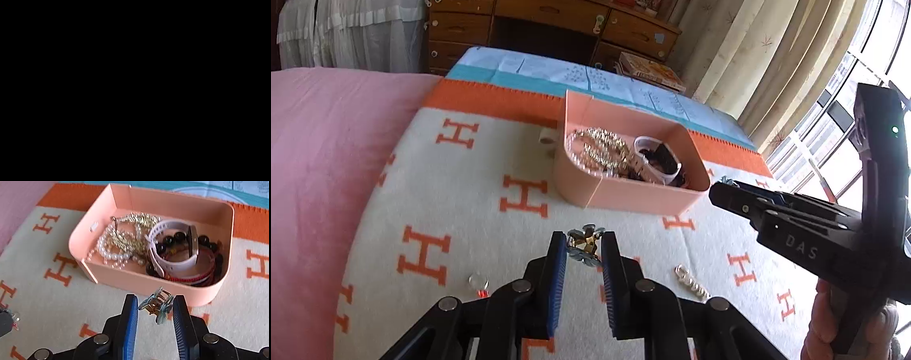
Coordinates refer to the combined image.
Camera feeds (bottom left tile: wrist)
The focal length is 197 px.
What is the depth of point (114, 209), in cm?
30.1
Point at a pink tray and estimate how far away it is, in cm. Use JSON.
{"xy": [113, 278], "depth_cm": 20.6}
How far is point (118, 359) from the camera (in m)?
0.068
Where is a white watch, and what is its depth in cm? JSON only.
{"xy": [175, 245], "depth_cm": 25.0}
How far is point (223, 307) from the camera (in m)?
0.203
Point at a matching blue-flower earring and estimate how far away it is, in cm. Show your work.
Position in the image: (156, 307)
Edges: (151, 314), (168, 292)
Size in the image = sqrt((168 - 151)**2 + (314 - 292)**2) = 28 px
Real size ~ 1.9 cm
Distance from the camera = focal length * real size / size in the image = 197 * 1.9 / 28 = 13.4 cm
